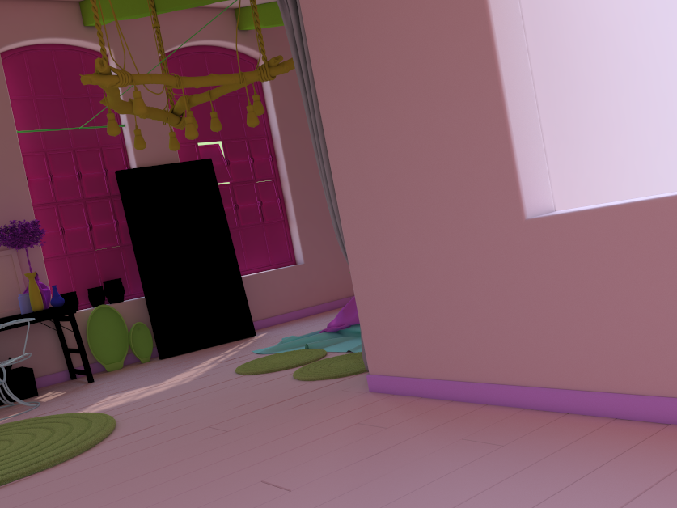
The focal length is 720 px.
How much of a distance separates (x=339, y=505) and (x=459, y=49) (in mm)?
2186

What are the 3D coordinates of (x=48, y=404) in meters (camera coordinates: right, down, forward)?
(-2.59, 1.34, 6.42)

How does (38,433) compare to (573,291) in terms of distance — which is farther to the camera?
(38,433)

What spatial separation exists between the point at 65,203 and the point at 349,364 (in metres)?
4.37

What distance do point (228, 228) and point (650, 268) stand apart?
633 centimetres

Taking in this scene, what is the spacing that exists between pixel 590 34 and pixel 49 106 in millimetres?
6258

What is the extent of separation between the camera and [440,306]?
3899mm

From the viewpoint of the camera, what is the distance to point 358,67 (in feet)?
13.5

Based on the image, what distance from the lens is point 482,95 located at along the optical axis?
3435 mm

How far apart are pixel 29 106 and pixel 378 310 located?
5.54 metres

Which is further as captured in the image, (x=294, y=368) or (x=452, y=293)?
(x=294, y=368)

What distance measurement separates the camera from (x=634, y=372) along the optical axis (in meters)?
3.03

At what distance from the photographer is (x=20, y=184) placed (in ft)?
25.2

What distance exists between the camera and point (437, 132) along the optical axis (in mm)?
3708

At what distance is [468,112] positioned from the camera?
3.52 meters

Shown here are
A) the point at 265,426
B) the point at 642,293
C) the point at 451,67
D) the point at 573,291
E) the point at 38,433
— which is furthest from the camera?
the point at 38,433

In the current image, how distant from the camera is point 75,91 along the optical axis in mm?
8316

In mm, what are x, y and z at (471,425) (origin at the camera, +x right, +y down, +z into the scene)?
(635, 823, 3404)

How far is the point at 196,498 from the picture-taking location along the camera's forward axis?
312 centimetres

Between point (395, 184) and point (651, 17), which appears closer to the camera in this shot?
point (395, 184)

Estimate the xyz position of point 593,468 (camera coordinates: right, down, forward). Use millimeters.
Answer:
(938, 791, 2609)

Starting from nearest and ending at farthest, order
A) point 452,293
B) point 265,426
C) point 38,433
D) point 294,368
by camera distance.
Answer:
point 452,293 < point 265,426 < point 38,433 < point 294,368

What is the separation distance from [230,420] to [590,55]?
9.84ft
